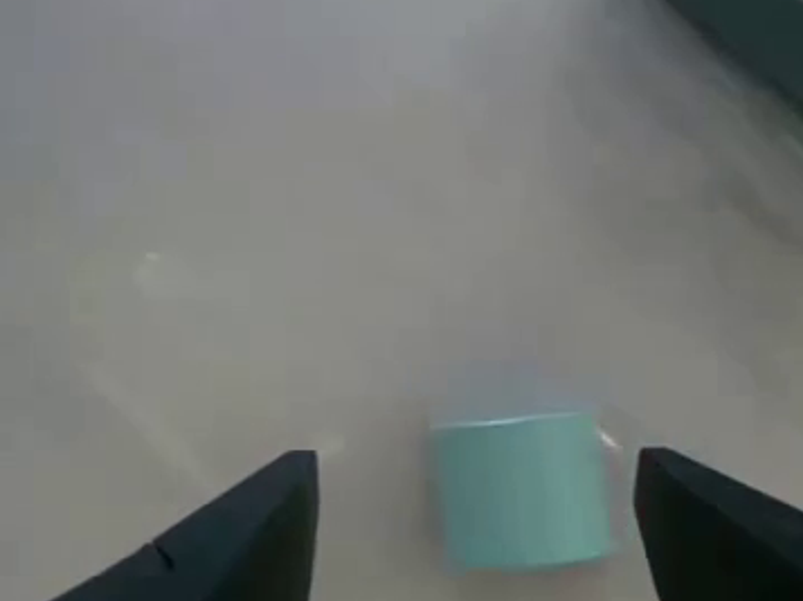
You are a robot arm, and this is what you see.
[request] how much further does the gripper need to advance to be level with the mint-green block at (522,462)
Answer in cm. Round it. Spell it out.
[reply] Four centimetres.
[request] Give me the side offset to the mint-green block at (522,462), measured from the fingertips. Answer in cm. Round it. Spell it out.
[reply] One centimetre to the right.
